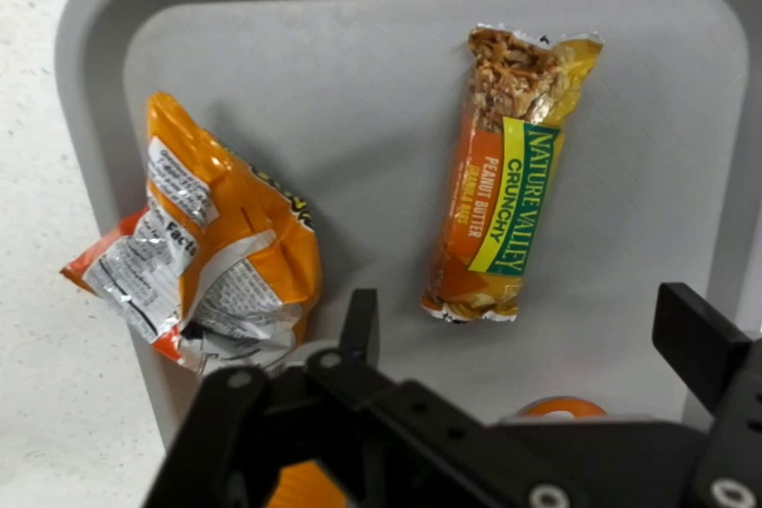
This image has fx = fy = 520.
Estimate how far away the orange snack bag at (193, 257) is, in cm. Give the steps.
Real span ≈ 8.8 cm
Edges: (134, 332), (262, 172)
Apparent span = √((262 − 134)² + (332 − 172)²) = 205 px
Distance from the camera = focal length × real span / apparent span = 520 × 8.8 / 205 = 22.3 cm
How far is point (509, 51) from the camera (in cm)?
19.4
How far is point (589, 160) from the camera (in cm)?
22.9
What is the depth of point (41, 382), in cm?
29.6
